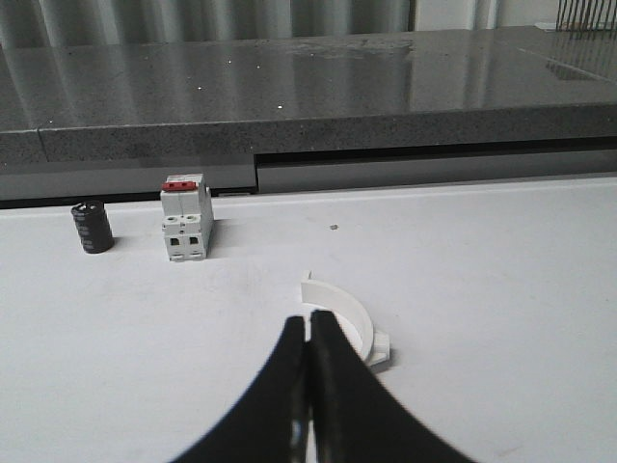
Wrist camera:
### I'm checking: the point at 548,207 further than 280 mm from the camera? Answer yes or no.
Yes

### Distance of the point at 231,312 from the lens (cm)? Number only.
41.4

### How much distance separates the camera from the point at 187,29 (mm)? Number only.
1138

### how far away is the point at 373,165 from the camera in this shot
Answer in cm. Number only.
61.9

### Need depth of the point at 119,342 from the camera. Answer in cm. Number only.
38.4

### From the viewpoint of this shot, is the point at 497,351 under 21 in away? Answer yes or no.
Yes

